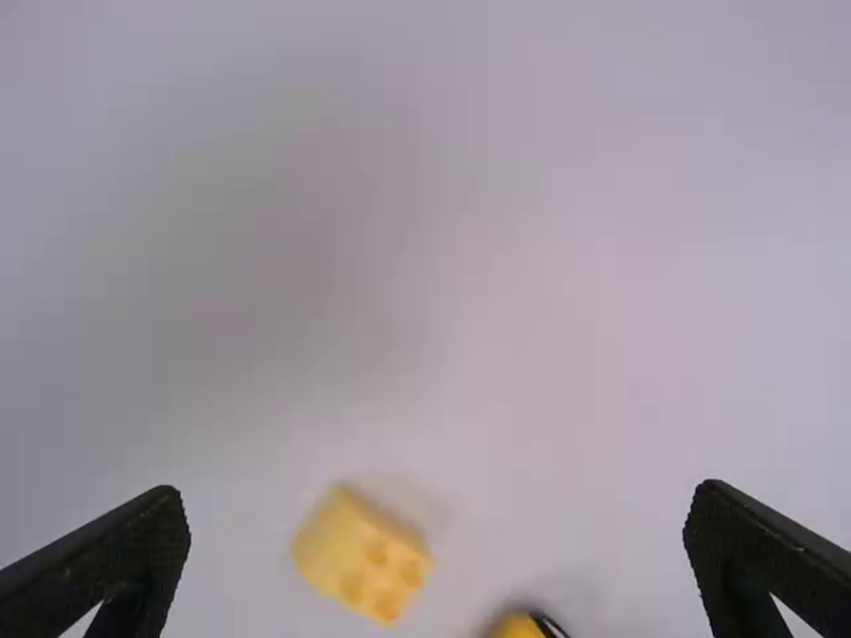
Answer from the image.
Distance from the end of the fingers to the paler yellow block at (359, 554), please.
Around 11.9 cm.
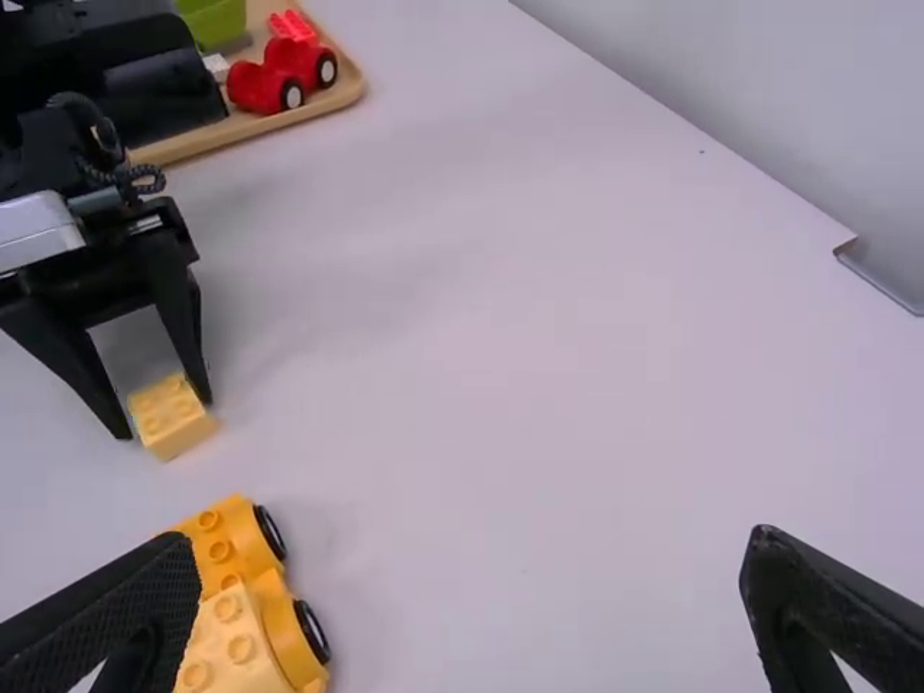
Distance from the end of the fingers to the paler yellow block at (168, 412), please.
Around 24.1 cm.
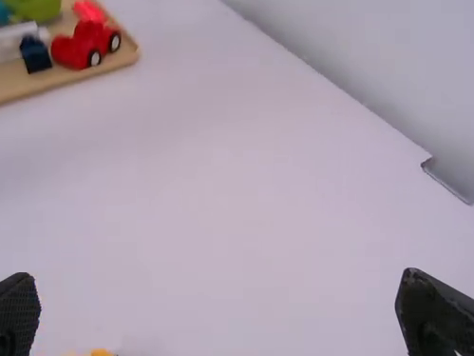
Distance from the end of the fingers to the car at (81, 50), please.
Around 44.9 cm.
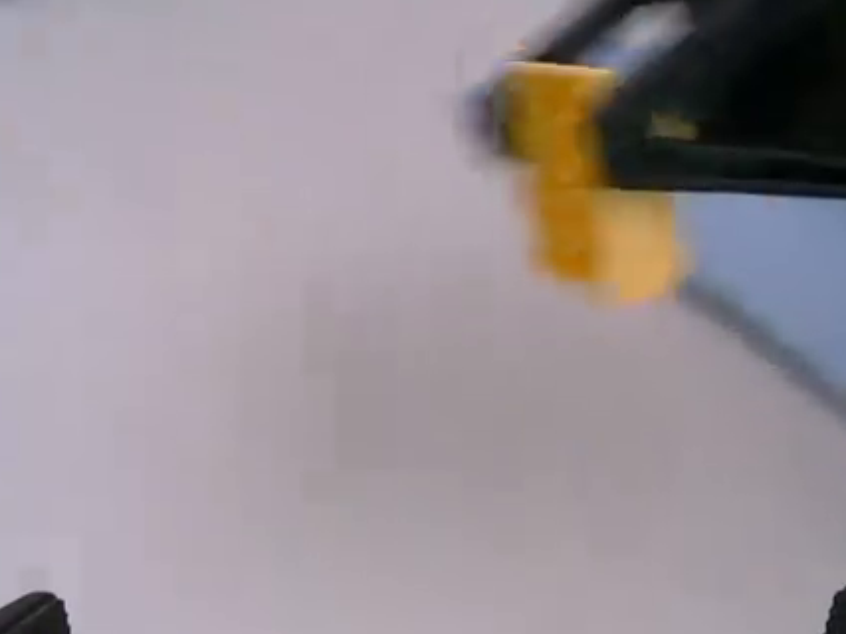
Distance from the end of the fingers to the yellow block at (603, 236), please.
Around 8.9 cm.
